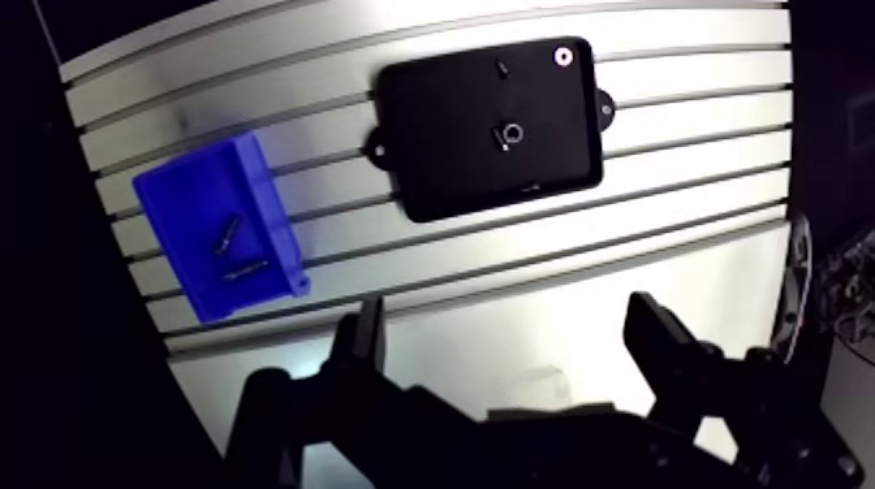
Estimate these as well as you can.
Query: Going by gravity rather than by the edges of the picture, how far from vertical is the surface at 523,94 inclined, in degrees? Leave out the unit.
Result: 89
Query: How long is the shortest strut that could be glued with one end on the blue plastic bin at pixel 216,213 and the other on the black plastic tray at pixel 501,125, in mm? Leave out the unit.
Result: 88
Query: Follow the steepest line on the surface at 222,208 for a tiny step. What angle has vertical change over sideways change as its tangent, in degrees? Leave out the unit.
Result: 1
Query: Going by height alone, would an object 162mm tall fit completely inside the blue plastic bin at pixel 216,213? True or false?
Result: False
